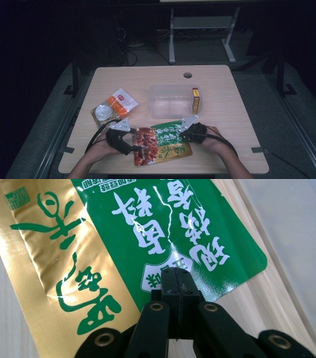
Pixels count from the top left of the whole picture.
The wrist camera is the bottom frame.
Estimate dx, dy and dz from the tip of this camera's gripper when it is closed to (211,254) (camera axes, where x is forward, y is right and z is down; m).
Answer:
(0.008, 0.031, -0.017)

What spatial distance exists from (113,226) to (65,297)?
0.056m

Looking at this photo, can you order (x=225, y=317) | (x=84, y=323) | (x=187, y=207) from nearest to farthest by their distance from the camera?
(x=225, y=317) → (x=84, y=323) → (x=187, y=207)

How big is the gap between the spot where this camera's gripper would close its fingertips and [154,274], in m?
0.012

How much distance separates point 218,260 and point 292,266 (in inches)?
2.39

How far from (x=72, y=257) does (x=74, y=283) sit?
1.8cm

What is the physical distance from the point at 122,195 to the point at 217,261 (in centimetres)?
8.5

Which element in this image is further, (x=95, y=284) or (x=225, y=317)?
(x=95, y=284)

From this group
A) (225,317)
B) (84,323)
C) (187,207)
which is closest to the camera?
(225,317)

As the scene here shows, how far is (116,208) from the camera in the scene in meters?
0.116

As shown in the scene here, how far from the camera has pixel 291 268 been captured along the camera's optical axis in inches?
4.93

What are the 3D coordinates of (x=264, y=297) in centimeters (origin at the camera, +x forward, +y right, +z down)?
(11.9, 7.9, 2.1)

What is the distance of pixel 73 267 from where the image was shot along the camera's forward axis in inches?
4.13

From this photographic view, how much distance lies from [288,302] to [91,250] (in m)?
0.148

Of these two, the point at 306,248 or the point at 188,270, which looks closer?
the point at 188,270

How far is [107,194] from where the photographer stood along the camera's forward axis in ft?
0.380

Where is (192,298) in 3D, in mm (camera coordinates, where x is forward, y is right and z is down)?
(73, 16, 14)

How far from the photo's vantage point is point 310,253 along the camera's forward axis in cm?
13.4

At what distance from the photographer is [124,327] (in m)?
0.100

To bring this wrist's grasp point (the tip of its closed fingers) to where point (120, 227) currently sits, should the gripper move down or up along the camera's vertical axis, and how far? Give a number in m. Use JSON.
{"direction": "up", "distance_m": 0.035}

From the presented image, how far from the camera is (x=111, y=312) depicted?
102mm

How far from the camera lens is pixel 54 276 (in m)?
0.103

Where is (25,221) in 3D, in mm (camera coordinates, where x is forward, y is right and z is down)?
(109, -89, -32)

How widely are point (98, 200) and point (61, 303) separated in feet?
0.242

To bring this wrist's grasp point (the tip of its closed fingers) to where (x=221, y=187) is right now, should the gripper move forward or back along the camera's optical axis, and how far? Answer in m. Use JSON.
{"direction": "forward", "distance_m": 0.029}

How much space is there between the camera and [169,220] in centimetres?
12.0
